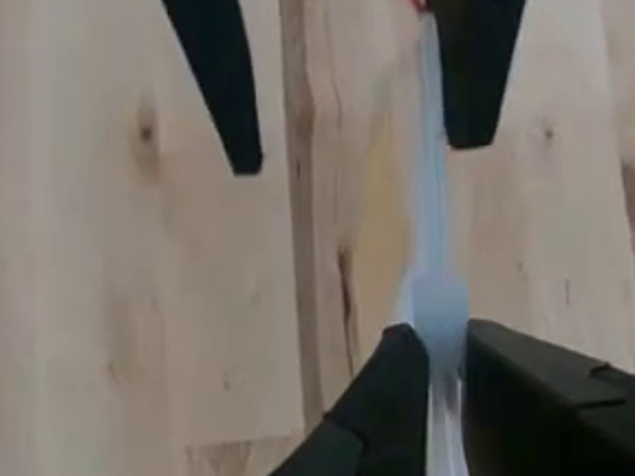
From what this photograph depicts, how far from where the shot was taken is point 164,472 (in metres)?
0.246

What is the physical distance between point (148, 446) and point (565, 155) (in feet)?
0.615

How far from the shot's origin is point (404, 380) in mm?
79

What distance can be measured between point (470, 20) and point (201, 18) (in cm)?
3.6

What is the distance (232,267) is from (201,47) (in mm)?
169

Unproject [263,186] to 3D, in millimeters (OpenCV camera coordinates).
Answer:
(-19, -19, 263)

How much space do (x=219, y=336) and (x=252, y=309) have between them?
0.015m

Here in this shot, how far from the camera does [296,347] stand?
0.256 meters

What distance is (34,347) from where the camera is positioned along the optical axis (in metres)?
0.249

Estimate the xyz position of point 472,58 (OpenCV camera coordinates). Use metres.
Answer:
(0.022, -0.025, 0.098)

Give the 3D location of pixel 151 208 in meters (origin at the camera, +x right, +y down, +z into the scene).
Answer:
(-0.059, -0.011, 0.259)

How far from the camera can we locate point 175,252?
257mm

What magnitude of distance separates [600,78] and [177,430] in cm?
21.0

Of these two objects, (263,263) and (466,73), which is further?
(263,263)

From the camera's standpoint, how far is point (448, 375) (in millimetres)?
95

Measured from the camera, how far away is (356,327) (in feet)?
0.848

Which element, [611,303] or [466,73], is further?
[611,303]

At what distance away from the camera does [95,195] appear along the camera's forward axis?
0.258 meters

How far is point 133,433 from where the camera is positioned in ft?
0.811

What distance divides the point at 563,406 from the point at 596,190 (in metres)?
0.234
